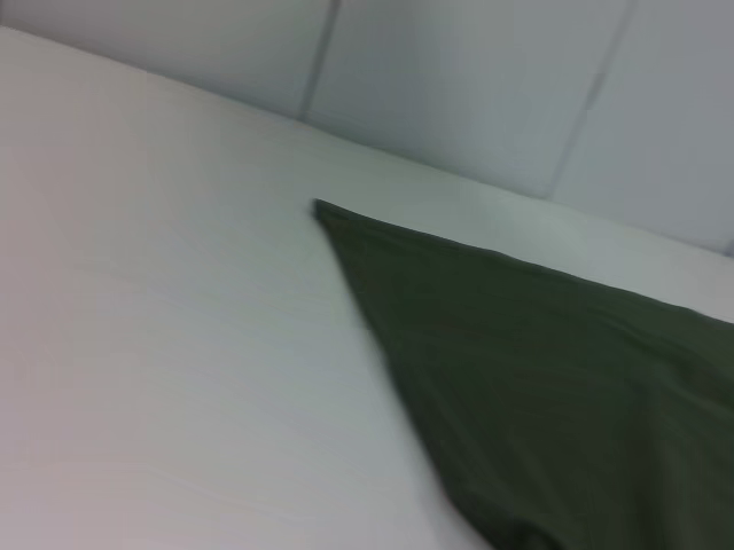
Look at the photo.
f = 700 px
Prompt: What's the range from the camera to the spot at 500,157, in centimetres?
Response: Roughly 102.3 cm.

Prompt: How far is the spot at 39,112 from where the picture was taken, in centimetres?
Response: Roughly 60.8 cm.

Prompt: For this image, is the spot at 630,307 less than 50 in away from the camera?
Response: Yes.

